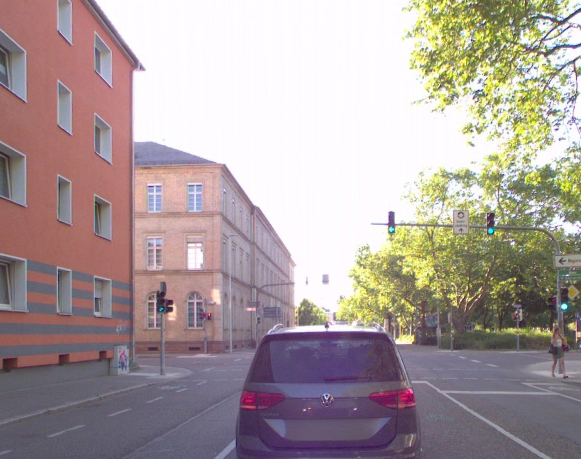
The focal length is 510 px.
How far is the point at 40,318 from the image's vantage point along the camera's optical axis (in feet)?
47.9

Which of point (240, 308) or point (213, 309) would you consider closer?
point (213, 309)

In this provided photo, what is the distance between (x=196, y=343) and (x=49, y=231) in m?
22.9

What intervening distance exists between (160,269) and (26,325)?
2487 cm

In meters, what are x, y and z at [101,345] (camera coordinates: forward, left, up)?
(17.83, 6.49, -4.00)

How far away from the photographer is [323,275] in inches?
1600

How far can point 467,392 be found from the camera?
12369 mm

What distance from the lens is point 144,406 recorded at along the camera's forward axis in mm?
11023

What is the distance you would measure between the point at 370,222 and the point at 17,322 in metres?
12.2

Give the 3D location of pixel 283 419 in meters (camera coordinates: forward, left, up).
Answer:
(4.33, 0.07, -1.65)

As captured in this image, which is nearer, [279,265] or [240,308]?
[240,308]

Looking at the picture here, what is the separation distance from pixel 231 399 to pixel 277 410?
25.7ft

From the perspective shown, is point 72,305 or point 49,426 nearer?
point 49,426

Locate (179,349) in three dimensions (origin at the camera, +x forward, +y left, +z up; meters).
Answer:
(37.01, 8.03, -8.63)

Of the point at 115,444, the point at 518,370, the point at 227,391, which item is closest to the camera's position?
the point at 115,444

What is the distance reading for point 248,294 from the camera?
1882 inches

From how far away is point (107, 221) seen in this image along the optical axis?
19453mm

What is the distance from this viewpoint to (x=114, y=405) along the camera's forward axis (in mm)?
11210

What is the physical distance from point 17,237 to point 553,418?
13292 millimetres

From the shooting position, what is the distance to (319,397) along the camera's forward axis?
426 cm

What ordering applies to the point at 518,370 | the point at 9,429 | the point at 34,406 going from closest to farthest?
1. the point at 9,429
2. the point at 34,406
3. the point at 518,370

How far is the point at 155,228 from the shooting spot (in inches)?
1534

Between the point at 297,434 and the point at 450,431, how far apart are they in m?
4.02
